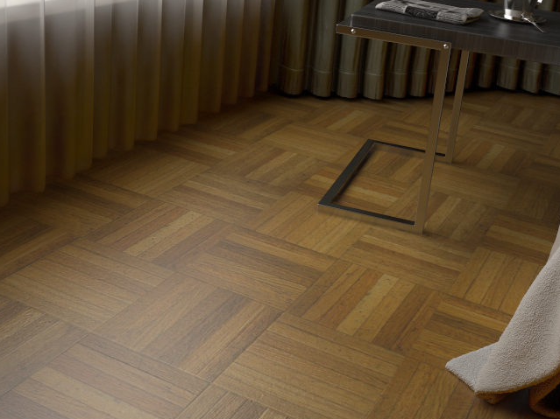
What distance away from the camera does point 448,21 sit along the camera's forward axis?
1.80m

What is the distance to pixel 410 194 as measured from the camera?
84.9 inches

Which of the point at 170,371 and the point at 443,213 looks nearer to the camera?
the point at 170,371

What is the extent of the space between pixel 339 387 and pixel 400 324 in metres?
0.24

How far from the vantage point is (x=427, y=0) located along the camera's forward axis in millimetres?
2080

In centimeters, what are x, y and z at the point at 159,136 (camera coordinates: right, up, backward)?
(-37, 23, -241)

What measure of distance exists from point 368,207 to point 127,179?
646 millimetres

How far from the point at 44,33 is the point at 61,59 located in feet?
0.38

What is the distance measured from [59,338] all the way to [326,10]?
169cm

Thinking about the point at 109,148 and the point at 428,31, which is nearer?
the point at 428,31

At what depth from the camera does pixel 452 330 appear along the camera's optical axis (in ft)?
5.17

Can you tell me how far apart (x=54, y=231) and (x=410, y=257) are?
32.2 inches

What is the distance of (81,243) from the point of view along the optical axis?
5.83ft

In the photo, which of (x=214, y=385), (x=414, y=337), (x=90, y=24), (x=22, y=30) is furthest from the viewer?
(x=90, y=24)

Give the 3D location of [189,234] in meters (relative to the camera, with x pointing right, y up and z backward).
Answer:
(-0.21, -0.06, -1.85)

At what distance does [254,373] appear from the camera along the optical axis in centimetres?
141

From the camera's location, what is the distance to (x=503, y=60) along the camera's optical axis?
10.3 feet

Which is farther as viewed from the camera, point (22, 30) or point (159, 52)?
point (159, 52)

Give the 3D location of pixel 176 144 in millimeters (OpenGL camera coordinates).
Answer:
(-312, 196, -2354)

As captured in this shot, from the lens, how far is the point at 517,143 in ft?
8.59

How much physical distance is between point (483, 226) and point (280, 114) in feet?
3.08

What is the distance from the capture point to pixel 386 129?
2.64 m

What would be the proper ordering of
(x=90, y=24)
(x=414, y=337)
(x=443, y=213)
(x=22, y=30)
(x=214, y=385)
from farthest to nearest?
(x=443, y=213), (x=90, y=24), (x=22, y=30), (x=414, y=337), (x=214, y=385)
